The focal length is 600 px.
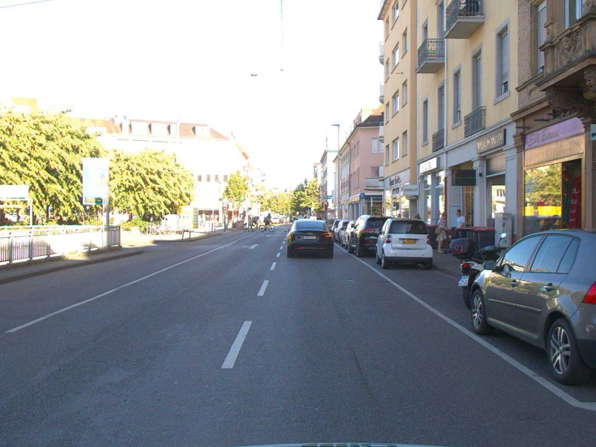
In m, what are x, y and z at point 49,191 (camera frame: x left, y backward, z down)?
(14.84, -36.50, -1.84)

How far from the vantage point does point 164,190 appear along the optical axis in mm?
51101

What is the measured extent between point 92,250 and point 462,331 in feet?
63.6

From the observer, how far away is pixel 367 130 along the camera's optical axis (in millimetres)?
66852

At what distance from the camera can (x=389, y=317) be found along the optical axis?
958 centimetres

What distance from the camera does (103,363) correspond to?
6.41m

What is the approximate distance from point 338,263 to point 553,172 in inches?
294

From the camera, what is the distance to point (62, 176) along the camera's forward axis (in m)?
38.1

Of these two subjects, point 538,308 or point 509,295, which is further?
point 509,295

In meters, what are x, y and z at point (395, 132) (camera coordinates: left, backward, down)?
(-6.97, -42.94, -6.23)

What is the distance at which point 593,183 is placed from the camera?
14.0 meters

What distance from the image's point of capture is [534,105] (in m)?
17.0

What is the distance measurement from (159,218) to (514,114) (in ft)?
124

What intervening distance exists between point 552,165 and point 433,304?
8.32 metres

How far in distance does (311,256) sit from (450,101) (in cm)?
969

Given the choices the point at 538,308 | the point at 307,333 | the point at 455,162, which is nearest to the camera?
the point at 538,308

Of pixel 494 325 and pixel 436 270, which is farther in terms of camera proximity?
pixel 436 270

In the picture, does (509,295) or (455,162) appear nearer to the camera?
(509,295)

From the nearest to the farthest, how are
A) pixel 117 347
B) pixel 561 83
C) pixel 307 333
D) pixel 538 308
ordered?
pixel 538 308
pixel 117 347
pixel 307 333
pixel 561 83

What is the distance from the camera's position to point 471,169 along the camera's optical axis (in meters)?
23.3

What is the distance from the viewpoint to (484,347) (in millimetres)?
7271

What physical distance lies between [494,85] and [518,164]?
3.77 m

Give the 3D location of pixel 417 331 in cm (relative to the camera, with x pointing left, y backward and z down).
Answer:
(-166, -829, 143)
